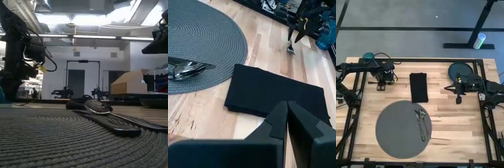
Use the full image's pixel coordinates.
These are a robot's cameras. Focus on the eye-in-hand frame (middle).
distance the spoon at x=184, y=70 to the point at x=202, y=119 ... 9 centimetres.
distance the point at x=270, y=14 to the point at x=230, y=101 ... 47 centimetres.
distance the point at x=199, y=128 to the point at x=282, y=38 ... 42 centimetres.
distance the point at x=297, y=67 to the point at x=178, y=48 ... 31 centimetres.
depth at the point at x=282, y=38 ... 54 centimetres.
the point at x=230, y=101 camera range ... 29 centimetres.
